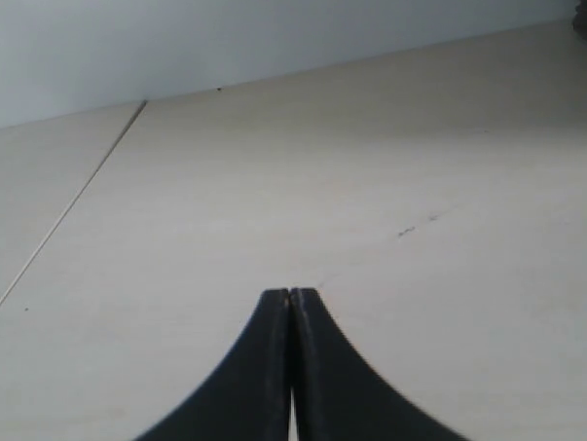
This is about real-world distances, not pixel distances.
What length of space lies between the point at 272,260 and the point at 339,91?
0.290 metres

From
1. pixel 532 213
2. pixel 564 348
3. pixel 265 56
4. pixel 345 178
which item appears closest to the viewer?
pixel 564 348

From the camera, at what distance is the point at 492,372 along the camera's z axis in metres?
0.279

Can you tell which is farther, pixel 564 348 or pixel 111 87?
pixel 111 87

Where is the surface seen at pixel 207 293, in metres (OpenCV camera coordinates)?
(-0.067, 0.057, 0.379)

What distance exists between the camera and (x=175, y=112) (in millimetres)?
662

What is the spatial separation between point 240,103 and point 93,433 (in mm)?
437

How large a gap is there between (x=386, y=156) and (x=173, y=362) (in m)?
0.267

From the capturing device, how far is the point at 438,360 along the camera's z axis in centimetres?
29.1

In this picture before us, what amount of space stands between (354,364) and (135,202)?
462 mm

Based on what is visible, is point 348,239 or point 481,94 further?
point 481,94

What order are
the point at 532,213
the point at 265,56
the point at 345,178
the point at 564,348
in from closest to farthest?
the point at 564,348
the point at 532,213
the point at 345,178
the point at 265,56

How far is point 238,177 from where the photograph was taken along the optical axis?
497 mm

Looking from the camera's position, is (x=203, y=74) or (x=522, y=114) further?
(x=203, y=74)

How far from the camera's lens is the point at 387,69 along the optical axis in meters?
0.604

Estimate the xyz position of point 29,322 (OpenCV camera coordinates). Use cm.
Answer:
(-21.9, 8.5, 40.3)

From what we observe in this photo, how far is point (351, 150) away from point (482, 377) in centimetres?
26.4

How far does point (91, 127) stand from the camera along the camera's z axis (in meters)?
0.693

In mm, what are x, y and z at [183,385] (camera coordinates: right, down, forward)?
(-72, 108, 321)

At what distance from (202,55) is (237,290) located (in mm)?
411

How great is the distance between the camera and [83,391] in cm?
33.6

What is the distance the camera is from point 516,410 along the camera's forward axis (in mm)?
260

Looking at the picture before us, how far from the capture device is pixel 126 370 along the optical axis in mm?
341
